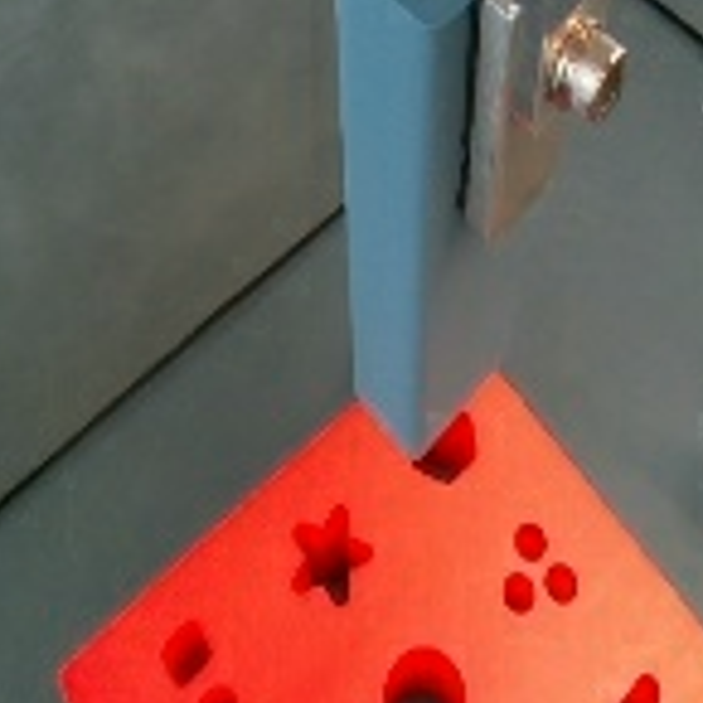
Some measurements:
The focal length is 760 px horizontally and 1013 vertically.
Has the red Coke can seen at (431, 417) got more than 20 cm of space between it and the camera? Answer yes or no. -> I can't spot any red Coke can.
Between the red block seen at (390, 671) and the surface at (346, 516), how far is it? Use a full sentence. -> The real-world distance between the surface at (346, 516) and the red block seen at (390, 671) is approximately 6.0 cm.
